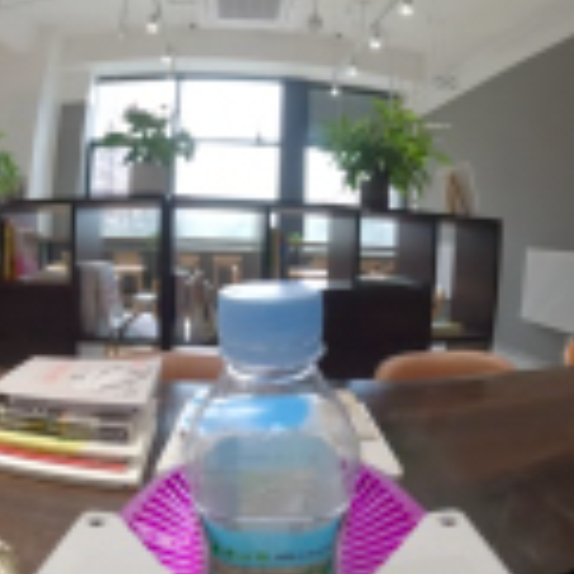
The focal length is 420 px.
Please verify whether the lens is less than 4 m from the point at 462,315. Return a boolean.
true

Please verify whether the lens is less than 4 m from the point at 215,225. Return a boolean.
false

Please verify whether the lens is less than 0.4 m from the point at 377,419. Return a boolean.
false

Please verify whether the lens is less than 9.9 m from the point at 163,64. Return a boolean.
true

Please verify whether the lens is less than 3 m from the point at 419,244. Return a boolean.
true

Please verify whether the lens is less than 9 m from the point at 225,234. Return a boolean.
true

